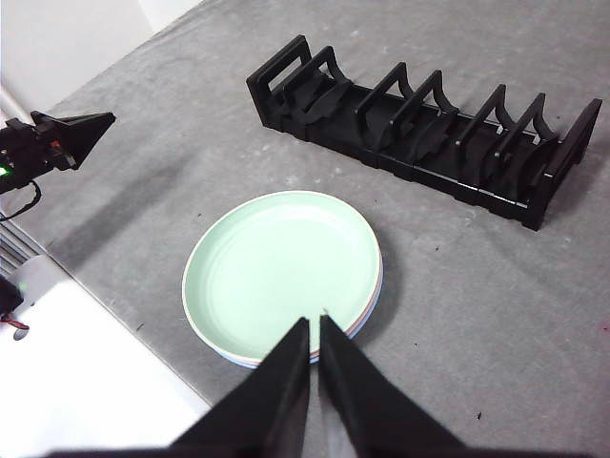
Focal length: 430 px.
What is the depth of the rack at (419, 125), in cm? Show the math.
Actual size ≈ 40.6 cm
Opposite edges: (251, 97), (573, 165)
Size in pixels = √((573 - 251)² + (165 - 97)²) = 329 px
Distance from the camera = focal length · actual size / size in pixels = 430 · 40.6 / 329 = 53.1 cm
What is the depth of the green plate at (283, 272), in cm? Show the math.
Actual size ≈ 20.4 cm
Opposite edges: (182, 289), (383, 267)
Size in pixels = √((383 - 182)² + (289 - 267)²) = 202 px
Distance from the camera = focal length · actual size / size in pixels = 430 · 20.4 / 202 = 43.4 cm
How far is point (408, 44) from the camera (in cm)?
68.7
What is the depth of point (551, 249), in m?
0.419
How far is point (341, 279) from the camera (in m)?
0.436
